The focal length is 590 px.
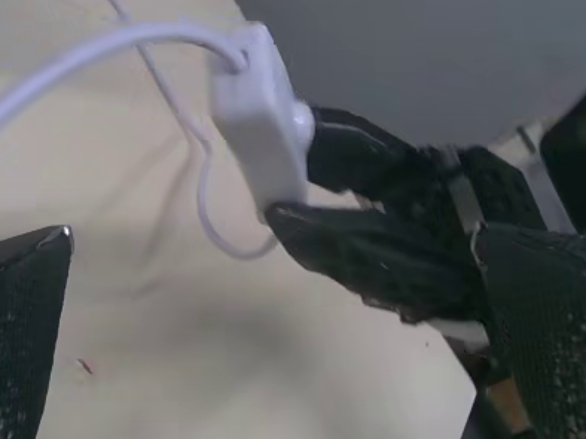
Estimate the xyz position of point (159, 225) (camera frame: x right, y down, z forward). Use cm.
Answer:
(-7.0, 0.3, 30.3)

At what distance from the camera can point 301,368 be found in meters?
0.355

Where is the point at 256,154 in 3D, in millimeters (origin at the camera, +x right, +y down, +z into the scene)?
(-8, -15, 132)

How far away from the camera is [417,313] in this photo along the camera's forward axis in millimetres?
191

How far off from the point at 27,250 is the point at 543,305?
0.073m

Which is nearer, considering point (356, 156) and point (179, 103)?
point (356, 156)

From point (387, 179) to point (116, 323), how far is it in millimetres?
123

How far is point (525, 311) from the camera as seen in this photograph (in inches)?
3.58

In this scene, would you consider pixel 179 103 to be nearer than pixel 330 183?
No

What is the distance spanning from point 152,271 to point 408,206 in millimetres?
130

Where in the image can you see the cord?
(3, 104)

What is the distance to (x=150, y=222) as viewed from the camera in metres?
0.298

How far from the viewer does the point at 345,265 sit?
0.161 meters

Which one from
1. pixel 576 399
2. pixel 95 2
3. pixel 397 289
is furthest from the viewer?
pixel 95 2

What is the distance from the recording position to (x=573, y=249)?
0.275ft

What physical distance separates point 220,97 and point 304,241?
50mm

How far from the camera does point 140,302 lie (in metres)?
0.259

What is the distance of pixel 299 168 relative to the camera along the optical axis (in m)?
0.141
